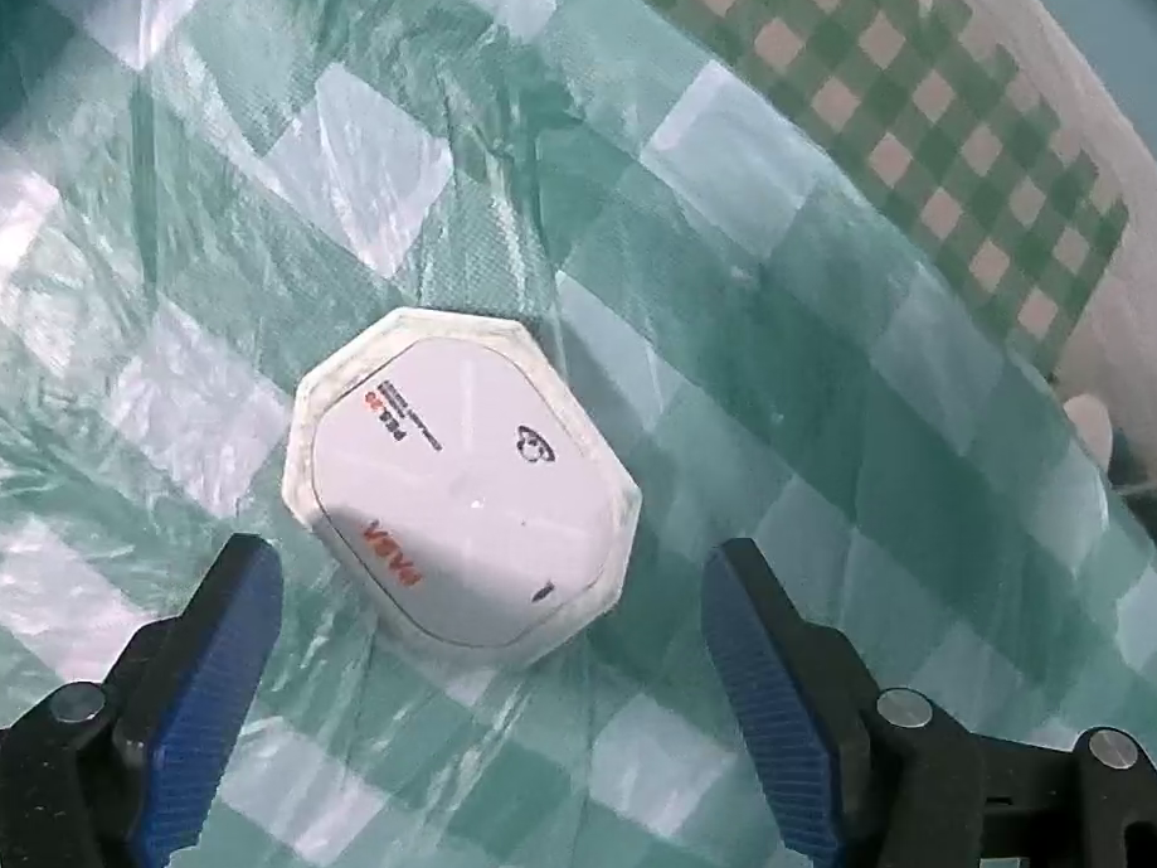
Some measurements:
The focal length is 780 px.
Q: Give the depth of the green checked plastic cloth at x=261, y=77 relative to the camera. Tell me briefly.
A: The green checked plastic cloth at x=261, y=77 is at a depth of 147 millimeters.
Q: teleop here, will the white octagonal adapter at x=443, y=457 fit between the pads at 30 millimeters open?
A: no
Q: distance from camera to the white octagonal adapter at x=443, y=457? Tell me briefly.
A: From the viewpoint of this photo, the white octagonal adapter at x=443, y=457 is 134 millimeters away.
